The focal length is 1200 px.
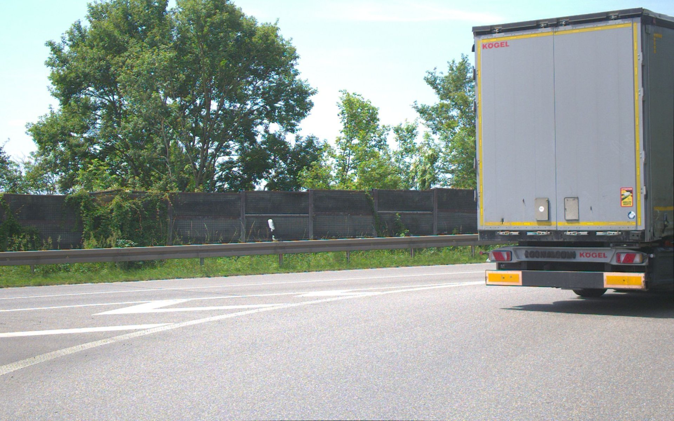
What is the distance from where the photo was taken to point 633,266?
1530 cm

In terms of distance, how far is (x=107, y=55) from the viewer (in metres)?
40.6

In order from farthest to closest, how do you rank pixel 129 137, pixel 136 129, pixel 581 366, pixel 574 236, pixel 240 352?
pixel 129 137 → pixel 136 129 → pixel 574 236 → pixel 240 352 → pixel 581 366

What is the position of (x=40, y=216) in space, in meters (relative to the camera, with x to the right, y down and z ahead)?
(-6.84, 0.23, 27.97)

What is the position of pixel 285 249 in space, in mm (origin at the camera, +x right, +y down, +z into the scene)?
(-1214, 1058, 29536)

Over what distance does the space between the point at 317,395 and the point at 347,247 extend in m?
21.1

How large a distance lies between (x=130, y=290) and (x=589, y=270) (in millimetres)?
9607

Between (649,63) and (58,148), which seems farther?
(58,148)

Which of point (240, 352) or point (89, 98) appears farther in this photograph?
point (89, 98)

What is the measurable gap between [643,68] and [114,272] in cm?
1559

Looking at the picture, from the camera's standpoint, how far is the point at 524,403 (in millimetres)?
9039

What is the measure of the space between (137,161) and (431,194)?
1189 cm

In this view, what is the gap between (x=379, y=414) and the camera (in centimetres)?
862

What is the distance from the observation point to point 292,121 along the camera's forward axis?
42043mm

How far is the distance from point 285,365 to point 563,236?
5984 millimetres

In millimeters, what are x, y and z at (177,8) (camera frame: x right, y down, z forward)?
(-5400, -6767, 41412)

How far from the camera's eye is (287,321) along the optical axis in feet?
51.3

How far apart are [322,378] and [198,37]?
31.8m

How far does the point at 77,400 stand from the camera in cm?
915

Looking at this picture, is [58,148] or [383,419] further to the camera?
[58,148]

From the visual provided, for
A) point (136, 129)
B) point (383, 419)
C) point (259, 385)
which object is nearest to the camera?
point (383, 419)

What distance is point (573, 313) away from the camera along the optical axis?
1652cm

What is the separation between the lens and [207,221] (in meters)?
30.1
